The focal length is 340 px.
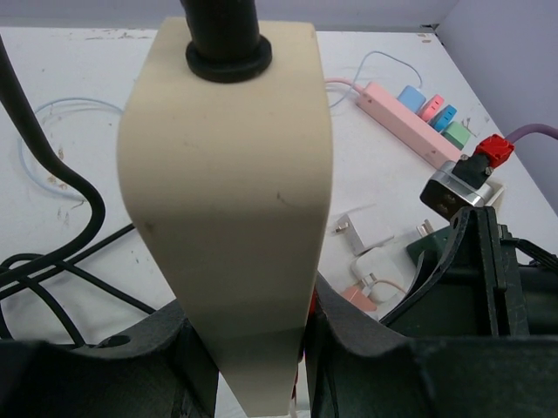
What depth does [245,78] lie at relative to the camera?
0.182 feet

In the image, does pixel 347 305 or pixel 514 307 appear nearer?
pixel 347 305

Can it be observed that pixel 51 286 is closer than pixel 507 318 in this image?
No

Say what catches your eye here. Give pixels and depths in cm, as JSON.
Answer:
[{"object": "cream power strip", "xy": [231, 218], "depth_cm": 5.3}]

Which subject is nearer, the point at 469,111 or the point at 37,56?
the point at 37,56

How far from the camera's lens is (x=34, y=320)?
0.31m

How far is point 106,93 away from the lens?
438 mm

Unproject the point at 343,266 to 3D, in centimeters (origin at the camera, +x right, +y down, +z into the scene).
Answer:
(7.7, 7.3, 44.8)

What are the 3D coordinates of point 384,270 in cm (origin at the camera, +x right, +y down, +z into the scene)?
(13.2, 7.8, 45.1)

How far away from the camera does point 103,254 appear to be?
1.170 feet

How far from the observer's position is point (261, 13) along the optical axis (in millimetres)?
592

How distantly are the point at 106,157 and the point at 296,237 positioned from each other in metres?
0.41

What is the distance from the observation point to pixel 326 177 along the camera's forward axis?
0.166 feet

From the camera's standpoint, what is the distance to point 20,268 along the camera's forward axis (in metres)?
0.32

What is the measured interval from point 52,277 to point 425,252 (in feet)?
1.15

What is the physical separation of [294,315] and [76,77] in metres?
0.48

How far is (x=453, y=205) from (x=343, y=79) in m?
0.42

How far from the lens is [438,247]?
1.464ft
